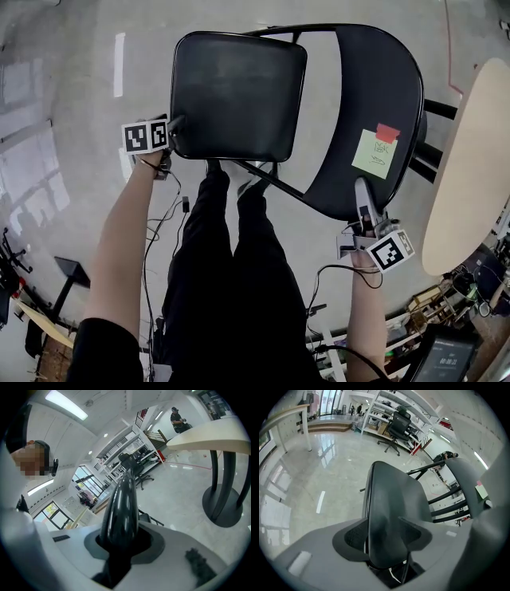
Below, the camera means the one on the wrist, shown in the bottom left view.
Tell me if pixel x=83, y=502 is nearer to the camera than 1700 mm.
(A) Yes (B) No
B
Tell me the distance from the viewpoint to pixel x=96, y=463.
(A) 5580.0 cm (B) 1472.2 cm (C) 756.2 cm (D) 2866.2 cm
C
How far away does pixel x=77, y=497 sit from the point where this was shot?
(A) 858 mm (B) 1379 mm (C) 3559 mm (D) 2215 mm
C
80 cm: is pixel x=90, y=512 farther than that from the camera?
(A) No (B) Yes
B
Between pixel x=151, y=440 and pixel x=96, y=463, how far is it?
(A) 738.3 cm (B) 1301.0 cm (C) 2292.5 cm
A
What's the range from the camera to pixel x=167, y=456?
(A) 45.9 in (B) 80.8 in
B
